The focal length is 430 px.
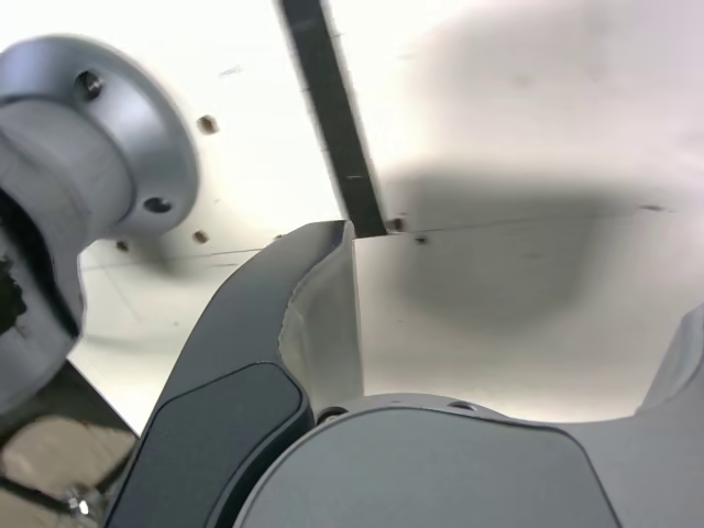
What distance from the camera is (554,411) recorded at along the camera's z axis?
0.277 m

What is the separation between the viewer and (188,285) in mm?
276

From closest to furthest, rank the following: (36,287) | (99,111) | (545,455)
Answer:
(545,455), (36,287), (99,111)

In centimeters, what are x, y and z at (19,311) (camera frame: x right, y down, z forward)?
(-11.9, 1.7, 15.3)

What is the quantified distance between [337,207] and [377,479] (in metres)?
0.173

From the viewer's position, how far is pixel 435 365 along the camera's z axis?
273mm

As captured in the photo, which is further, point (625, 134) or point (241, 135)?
point (241, 135)

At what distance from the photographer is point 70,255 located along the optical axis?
174mm

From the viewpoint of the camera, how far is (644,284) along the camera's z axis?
8.17 inches

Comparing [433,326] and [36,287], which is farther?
[433,326]

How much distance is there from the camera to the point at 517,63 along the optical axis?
0.162 metres

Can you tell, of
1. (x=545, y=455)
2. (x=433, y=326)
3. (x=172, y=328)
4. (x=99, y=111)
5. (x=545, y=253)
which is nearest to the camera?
(x=545, y=455)

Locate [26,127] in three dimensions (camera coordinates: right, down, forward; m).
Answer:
(-0.128, -0.055, 0.169)

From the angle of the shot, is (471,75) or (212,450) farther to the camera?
(471,75)

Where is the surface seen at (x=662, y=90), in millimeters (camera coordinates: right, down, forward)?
(116, -64, 157)

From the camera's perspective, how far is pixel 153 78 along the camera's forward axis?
0.195m

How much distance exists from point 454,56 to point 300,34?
0.062 metres

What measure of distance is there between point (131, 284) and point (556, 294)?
0.262 meters

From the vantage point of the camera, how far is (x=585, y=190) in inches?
7.31

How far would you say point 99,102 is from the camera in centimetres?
18.6

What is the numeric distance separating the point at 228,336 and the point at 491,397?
243mm

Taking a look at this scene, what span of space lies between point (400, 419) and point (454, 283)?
0.584 feet

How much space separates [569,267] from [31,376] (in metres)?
0.235
